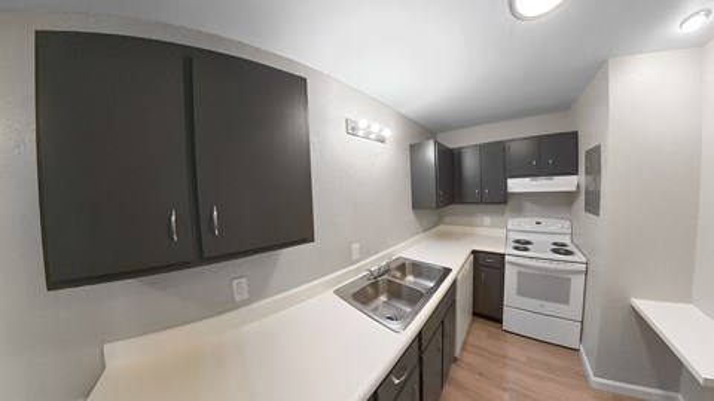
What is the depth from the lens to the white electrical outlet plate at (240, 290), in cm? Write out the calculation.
Edges: (239, 278), (241, 300)
Physical size across the line of sight ~ 11.9 cm
Size in the image = sqrt((241 - 239)**2 + (300 - 278)**2) = 22 px
Focal length ~ 210 px
Depth = focal length * physical size / size in the image = 210 * 11.9 / 22 = 113.6 cm
